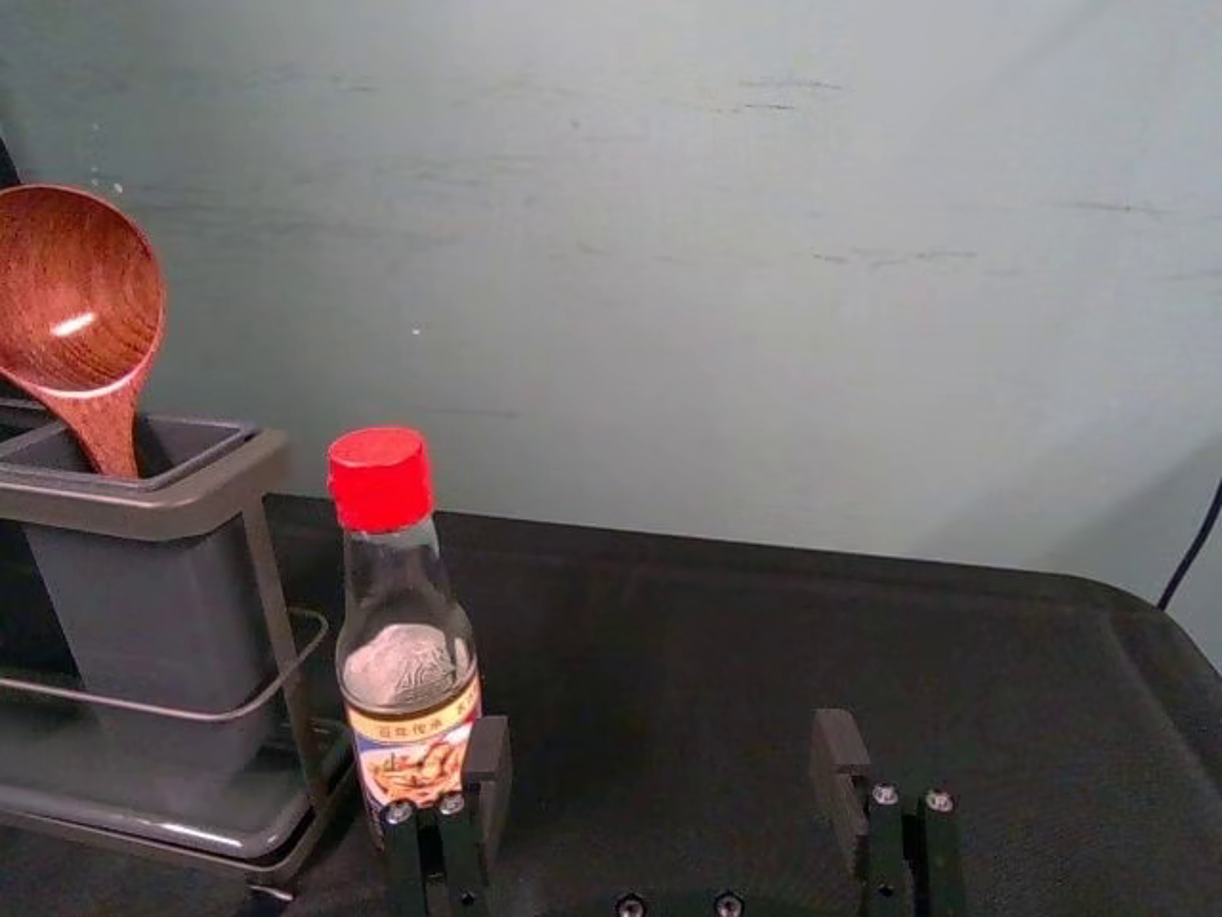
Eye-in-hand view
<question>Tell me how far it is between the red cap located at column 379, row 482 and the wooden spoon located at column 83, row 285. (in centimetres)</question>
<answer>Around 13.3 cm, point to point.</answer>
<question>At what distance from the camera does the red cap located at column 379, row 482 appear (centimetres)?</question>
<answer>22.4 cm or so.</answer>
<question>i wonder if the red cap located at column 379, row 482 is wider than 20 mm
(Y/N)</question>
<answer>Y</answer>
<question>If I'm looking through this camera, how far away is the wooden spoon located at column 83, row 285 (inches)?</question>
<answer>I'd say 10.0 in.</answer>
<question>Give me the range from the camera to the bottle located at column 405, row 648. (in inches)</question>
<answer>It's about 9.9 in away.</answer>
